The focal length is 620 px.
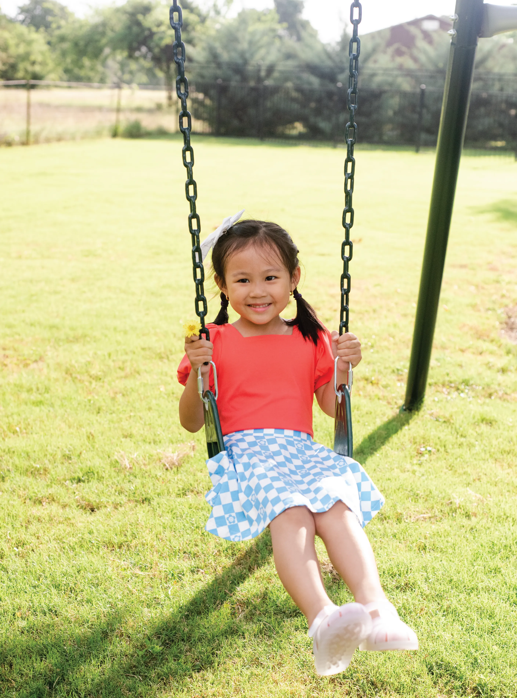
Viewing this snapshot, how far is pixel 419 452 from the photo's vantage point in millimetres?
3584

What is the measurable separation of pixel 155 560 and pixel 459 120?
2840 millimetres

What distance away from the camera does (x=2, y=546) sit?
9.12ft

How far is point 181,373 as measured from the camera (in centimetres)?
260

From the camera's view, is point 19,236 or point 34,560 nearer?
point 34,560

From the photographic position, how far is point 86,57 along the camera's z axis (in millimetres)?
51125

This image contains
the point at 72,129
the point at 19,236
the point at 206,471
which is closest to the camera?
the point at 206,471

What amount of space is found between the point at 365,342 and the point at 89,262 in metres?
3.76

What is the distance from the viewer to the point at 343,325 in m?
2.42

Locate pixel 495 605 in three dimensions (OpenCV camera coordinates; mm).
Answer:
(936, 1014, 2451)

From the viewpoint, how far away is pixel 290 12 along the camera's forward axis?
60594mm

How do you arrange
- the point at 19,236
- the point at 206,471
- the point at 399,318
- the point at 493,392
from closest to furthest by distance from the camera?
1. the point at 206,471
2. the point at 493,392
3. the point at 399,318
4. the point at 19,236

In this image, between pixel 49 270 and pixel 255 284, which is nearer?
pixel 255 284

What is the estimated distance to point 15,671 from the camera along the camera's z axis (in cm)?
216

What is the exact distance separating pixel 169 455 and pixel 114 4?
5150cm

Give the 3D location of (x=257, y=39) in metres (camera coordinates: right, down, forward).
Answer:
(-0.06, -13.50, 27.02)

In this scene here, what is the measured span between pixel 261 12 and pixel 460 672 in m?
42.6

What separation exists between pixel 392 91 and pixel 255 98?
5433 mm

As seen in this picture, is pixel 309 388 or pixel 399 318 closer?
pixel 309 388

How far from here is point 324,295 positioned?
622cm

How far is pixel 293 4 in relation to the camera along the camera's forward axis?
199 feet

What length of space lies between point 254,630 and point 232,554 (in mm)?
453

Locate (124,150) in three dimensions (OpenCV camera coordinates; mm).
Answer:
(-3963, -5893, 18375)
